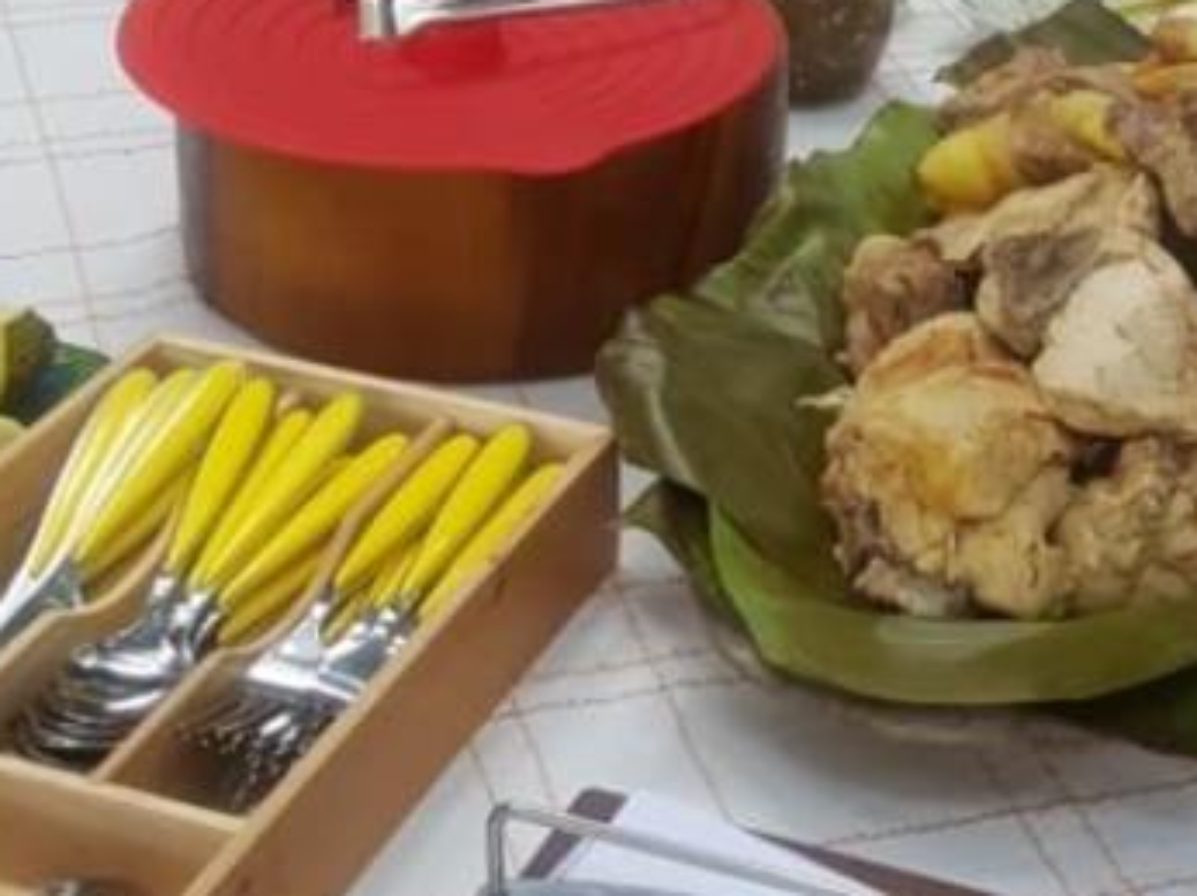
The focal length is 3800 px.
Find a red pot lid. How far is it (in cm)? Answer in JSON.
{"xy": [448, 77], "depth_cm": 145.8}
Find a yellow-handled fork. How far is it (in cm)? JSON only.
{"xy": [216, 562], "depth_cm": 120.8}
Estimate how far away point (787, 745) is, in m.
1.207
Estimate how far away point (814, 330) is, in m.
1.313
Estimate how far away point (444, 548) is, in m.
1.218
